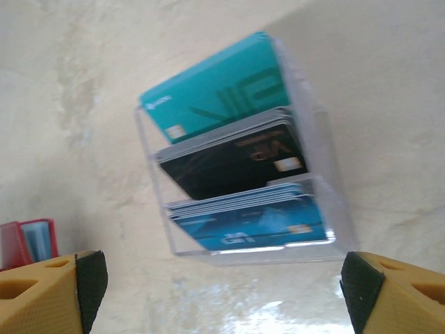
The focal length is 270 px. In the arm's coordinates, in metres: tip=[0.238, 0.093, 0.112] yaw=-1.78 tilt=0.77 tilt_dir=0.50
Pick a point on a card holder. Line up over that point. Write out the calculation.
Card holder: at (11, 243)
Spot straight below the gripper: (292, 235)
Error right in the picture ≈ -0.254 m
Error up in the picture ≈ -0.025 m
Picture right, in the arm's axes = (cos(yaw), sin(yaw)) = (cos(-1.78), sin(-1.78)) = (-0.208, -0.978)
Picture up, in the arm's axes = (-sin(yaw), cos(yaw)) = (0.978, -0.208)
Move = error right · picture right + error up · picture up = -0.254 · (-0.208, -0.978) + (-0.025) · (0.978, -0.208) = (0.028, 0.254) m
New position = tip + move = (0.238, 0.093) + (0.028, 0.254) = (0.266, 0.347) m
Length of the move = √(0.028² + 0.254²) = 0.256 m
Lined up to begin with (within 0.02 m)? 0.256 ≥ 0.02, so no
